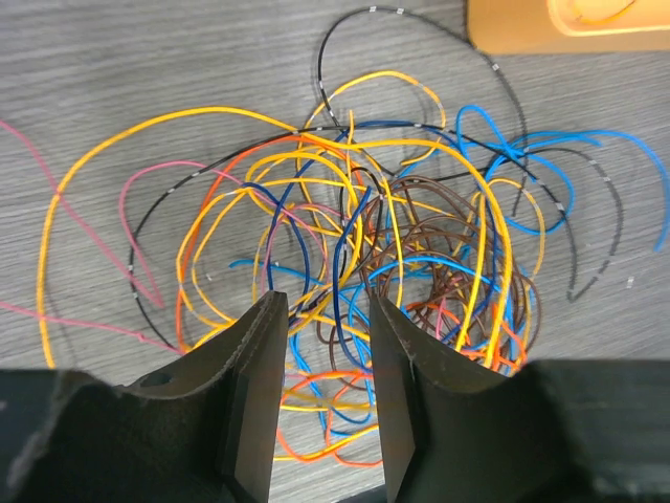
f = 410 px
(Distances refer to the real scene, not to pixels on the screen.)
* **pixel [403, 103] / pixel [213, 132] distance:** 9.5 cm.
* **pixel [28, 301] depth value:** 18.6 cm.
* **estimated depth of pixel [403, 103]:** 20.8 cm.
